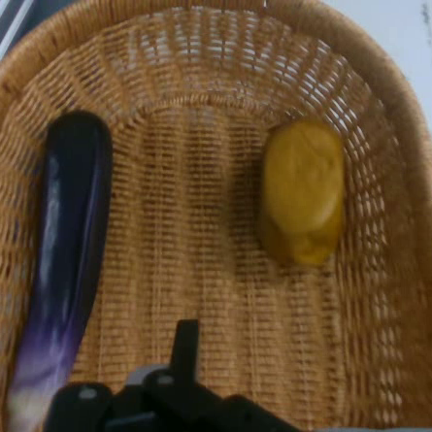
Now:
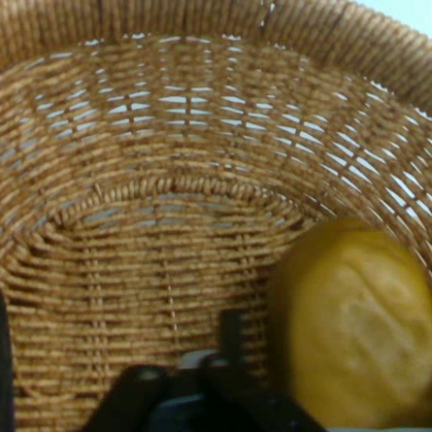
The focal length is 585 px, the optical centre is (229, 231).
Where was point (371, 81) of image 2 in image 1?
[319, 40]
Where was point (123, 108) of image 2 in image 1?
[186, 51]
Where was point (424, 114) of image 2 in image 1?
[344, 58]
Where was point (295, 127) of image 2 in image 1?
[282, 70]
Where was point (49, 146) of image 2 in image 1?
[143, 68]
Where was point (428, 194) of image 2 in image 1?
[349, 109]
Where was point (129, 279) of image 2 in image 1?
[178, 146]
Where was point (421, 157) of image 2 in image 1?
[345, 86]
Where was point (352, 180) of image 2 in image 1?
[311, 102]
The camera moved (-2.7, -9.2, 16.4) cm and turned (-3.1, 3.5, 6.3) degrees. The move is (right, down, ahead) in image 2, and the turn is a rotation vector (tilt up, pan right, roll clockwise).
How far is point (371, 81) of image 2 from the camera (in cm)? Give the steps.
In image 1: (319, 40)
Lens distortion: small
With the camera's turn undone = (319, 40) rotated by (3.1, -3.5, -6.3) degrees = (261, -1)
Shift in x = 261 - 371 = -110 px
Pixels from centre = 261 - 229 = 32 px
Depth = (focal length * move right - pixels from centre * move ahead) / shift = (585 * (-2.7) - 32 * 16.4) / (-110) = (-1579.5 - 524.8) / (-110) = -2104.3 / (-110) = 19.1 cm
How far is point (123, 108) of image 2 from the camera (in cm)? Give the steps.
In image 1: (186, 51)
Lens distortion: small
With the camera's turn undone = (186, 51) rotated by (3.1, -3.5, -6.3) degrees = (127, 22)
Shift in y = 22 - 108 = -86 px
Pixels from centre = 22 - 231 = -209 px
Depth = (focal length * move down - pixels from centre * move ahead) / shift = (585 * (-9.2) - (-209) * 16.4) / (-86) = (-5382 - (-3427.6)) / (-86) = -1954.4 / (-86) = 22.7 cm
